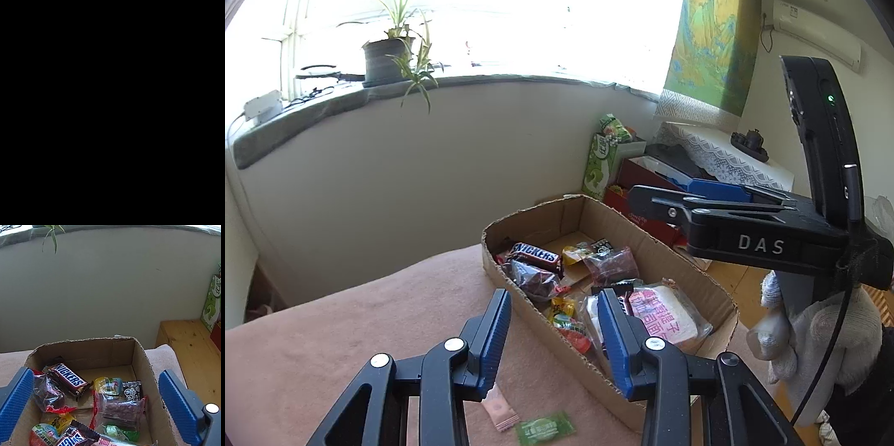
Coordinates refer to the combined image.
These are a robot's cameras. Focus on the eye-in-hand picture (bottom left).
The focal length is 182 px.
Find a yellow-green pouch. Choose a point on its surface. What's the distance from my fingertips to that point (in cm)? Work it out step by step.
Where the fingertips would meet: at (96, 371), depth ≈ 12.9 cm
Yellow-green pouch: at (108, 385), depth ≈ 25.4 cm
Ahead = object depth - fingertip depth = 25.4 - 12.9 = 12.5 cm
Right of the fingertips ≈ 1.9 cm
Down from the fingertips ≈ 5.6 cm
Distance = √(ahead² + right² + down²) = √(12.5² + 1.9² + 5.6²) = 13.8 cm
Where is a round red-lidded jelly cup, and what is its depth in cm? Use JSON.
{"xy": [42, 438], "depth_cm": 18.4}
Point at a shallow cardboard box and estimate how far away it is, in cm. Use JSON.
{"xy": [141, 355], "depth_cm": 25.7}
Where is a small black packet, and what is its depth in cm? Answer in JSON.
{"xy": [132, 389], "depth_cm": 24.9}
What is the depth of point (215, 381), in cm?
51.8
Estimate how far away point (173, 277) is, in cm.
67.1
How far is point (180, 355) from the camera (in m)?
0.635
